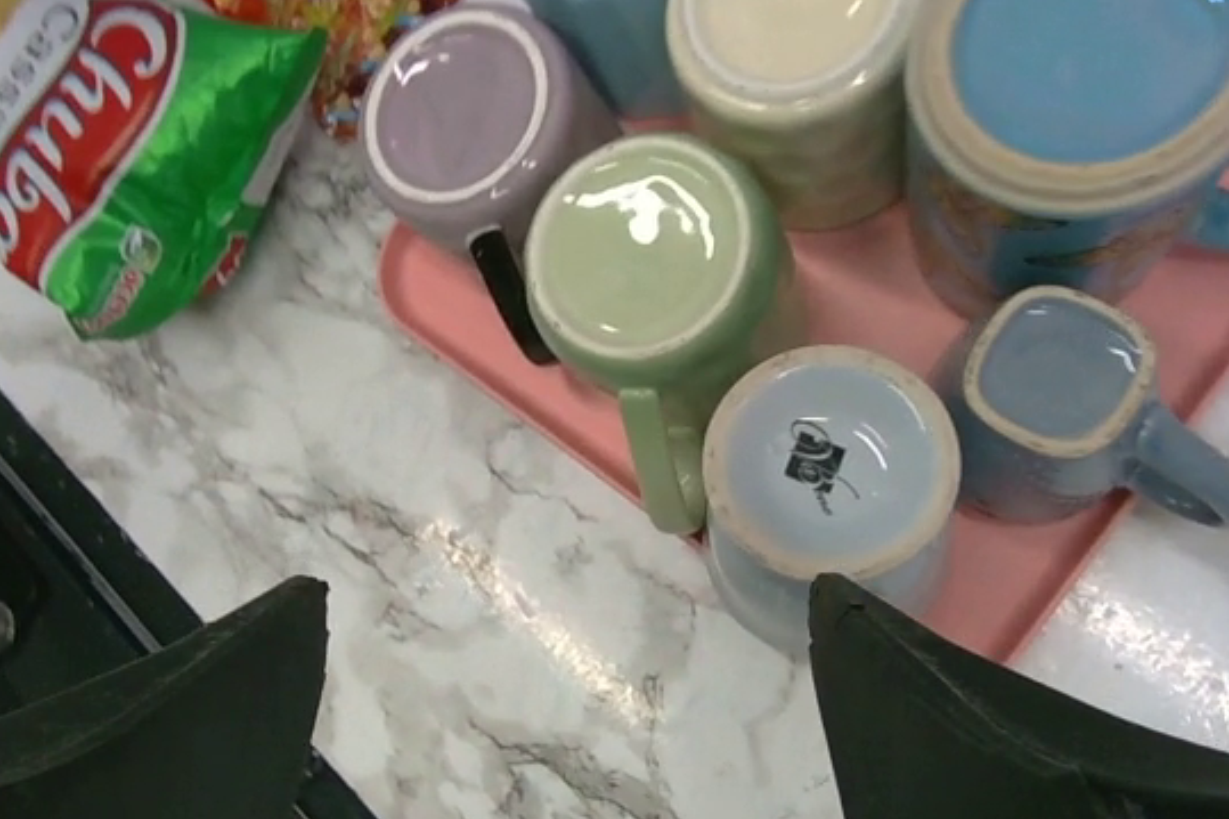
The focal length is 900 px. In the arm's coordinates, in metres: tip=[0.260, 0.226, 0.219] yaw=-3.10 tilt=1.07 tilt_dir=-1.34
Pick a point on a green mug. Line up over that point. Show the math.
Green mug: pixel (657, 254)
Going straight down, the gripper lands at: (743, 613)
Offset right in the image ≈ -0.012 m
Offset up in the image ≈ 0.107 m
Image right, in the arm's axes = (cos(yaw), sin(yaw)) = (cos(-3.10), sin(-3.10)) = (-0.999, -0.042)
Image up, in the arm's axes = (-sin(yaw), cos(yaw)) = (0.042, -0.999)
Move = offset right * image right + offset up * image up = -0.012 * (-0.999, -0.042) + 0.107 * (0.042, -0.999) = (0.016, -0.106) m
Goal = tip + move = (0.260, 0.226) + (0.016, -0.106) = (0.276, 0.120) m
Length of the move = sqrt(0.016^2 + (-0.106)^2) = 0.107 m
Lined up to begin with (within 0.02 m)? 0.107 >= 0.02, so no
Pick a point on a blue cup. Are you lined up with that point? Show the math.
Blue cup: pixel (1093, 71)
Going straight down, the gripper lands at: (743, 613)
Offset right in the image ≈ 0.105 m
Offset up in the image ≈ 0.126 m
Image right, in the arm's axes = (cos(yaw), sin(yaw)) = (cos(-3.10), sin(-3.10)) = (-0.999, -0.042)
Image up, in the arm's axes = (-sin(yaw), cos(yaw)) = (0.042, -0.999)
Move = offset right * image right + offset up * image up = 0.105 * (-0.999, -0.042) + 0.126 * (0.042, -0.999) = (-0.100, -0.130) m
Goal = tip + move = (0.260, 0.226) + (-0.100, -0.130) = (0.160, 0.096) m
Length of the move = sqrt((-0.100)^2 + (-0.130)^2) = 0.164 m
Lined up (within 0.02 m)? 0.164 >= 0.02, so no
